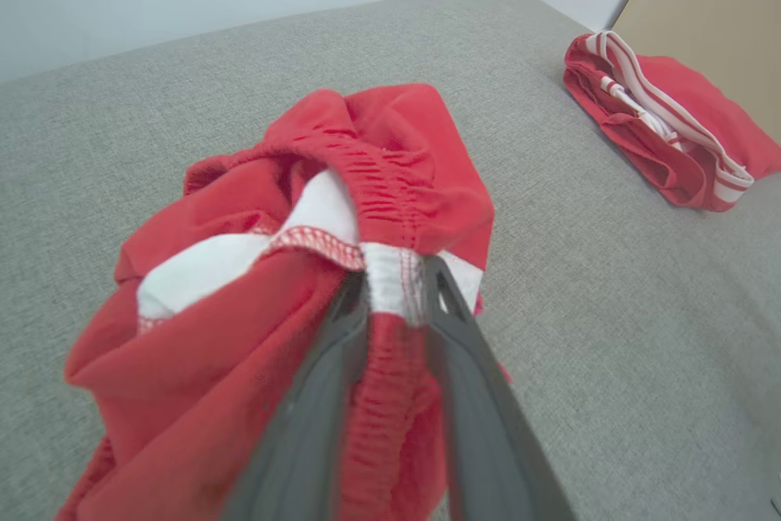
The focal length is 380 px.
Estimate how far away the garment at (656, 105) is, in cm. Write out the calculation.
Actual size ≈ 16.1 cm
Edge pixels: (585, 34), (743, 192)
Size in the image = √((743 - 585)² + (192 - 34)²) = 223 px
Distance from the camera = focal length · actual size / size in the image = 380 · 16.1 / 223 = 27.4 cm
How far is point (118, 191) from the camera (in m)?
0.18
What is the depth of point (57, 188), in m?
0.17
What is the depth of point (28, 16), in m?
0.31
